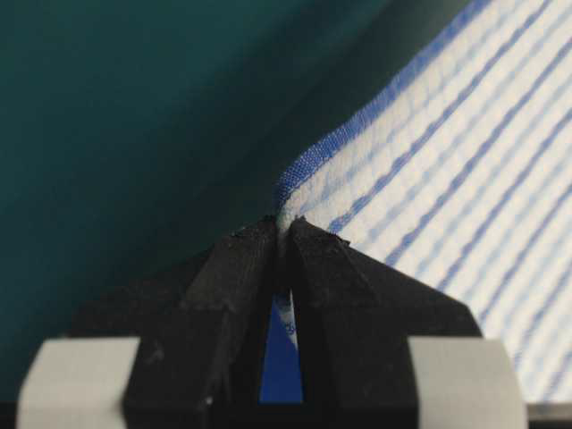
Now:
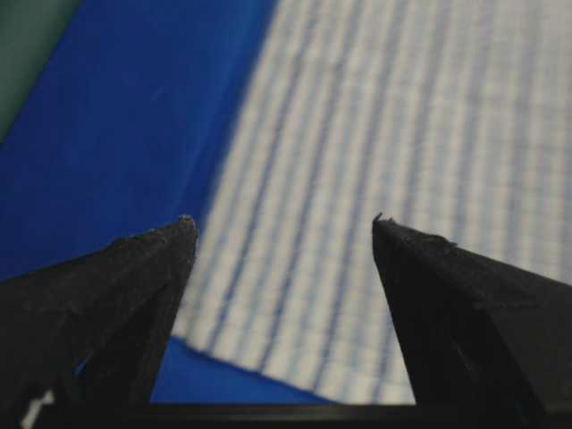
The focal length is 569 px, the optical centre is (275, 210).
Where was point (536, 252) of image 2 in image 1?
out of view
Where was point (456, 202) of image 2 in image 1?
out of view
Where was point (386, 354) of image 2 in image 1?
out of view
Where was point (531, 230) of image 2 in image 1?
out of view
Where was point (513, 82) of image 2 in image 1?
out of view
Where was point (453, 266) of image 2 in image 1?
on the gripper
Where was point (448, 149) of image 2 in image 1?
out of view
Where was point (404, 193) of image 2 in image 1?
out of view
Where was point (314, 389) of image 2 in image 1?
out of view
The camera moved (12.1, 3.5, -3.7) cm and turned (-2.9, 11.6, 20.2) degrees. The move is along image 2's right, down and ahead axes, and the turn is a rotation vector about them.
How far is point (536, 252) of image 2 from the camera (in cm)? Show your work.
Match in image 1: out of view, so can't triangulate
Depth ≈ 27.6 cm
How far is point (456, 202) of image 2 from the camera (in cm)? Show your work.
Match in image 1: out of view, so can't triangulate
Depth ≈ 29.4 cm
